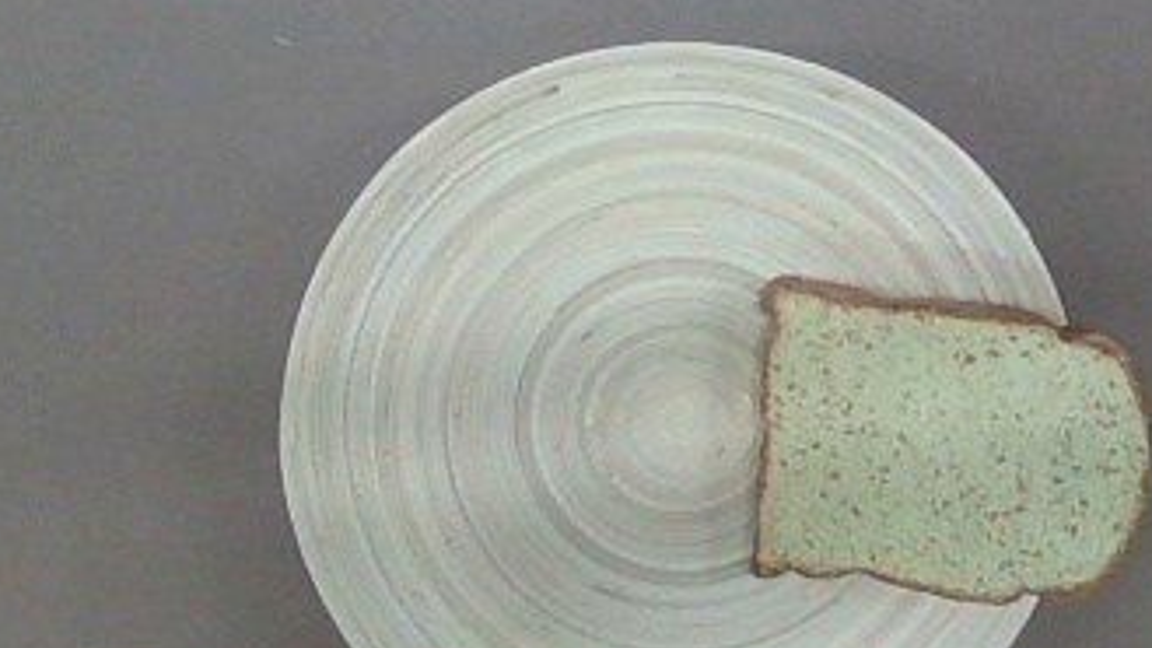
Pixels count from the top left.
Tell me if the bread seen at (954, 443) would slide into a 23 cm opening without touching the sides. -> Yes.
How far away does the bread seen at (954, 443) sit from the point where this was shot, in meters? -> 0.499 m.
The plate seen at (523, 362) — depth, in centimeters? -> 53.2 cm.
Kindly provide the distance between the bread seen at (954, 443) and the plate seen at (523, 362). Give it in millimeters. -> 167 mm.
